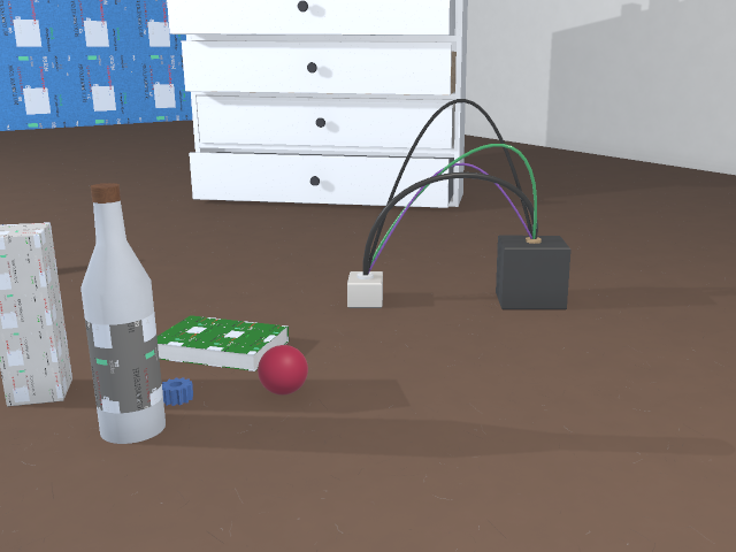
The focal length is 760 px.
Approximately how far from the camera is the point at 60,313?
41.11 inches

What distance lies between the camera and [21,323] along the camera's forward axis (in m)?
0.99

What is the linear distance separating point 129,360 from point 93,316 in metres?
0.06

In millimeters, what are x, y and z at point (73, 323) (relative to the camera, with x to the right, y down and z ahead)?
(-493, 80, 1304)

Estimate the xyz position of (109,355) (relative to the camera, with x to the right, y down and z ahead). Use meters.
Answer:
(-0.293, 0.091, 0.882)

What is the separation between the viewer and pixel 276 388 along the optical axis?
1.00 metres

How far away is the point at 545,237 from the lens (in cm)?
136.8

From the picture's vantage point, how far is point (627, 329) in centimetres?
123.5

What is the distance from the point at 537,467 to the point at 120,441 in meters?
0.49

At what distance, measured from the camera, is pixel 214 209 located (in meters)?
2.15

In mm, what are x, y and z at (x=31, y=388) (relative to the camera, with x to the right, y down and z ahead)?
(-436, 146, 1013)

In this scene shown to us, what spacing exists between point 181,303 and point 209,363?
0.30 m

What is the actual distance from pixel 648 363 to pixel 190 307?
2.569 ft

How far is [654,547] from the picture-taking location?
701mm

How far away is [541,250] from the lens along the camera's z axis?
1299 mm

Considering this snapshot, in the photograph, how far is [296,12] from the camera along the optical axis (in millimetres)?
1950

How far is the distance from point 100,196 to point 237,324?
0.41 m

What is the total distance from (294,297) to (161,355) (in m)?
0.33
